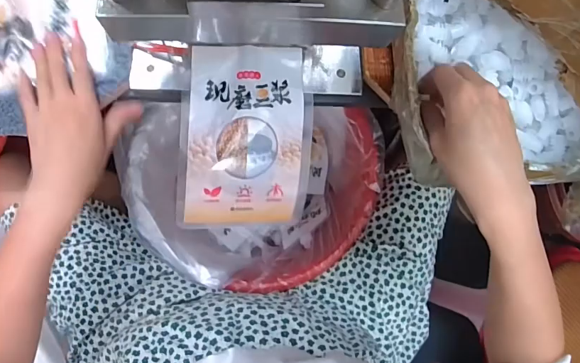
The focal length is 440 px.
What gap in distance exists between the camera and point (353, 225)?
59.7 centimetres

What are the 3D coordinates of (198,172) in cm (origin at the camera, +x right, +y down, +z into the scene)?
(-7.0, -0.6, 33.2)

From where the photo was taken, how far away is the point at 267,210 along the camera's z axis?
36.5 centimetres

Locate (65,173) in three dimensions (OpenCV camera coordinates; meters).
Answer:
(-0.180, -0.002, 0.322)

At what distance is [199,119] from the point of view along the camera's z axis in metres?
0.329

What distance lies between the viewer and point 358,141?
60.1cm

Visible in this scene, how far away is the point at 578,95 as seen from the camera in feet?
1.031

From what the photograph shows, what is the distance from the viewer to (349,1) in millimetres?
277

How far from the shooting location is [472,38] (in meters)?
0.350

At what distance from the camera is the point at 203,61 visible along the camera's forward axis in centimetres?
33.0

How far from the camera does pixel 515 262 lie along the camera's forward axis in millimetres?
282
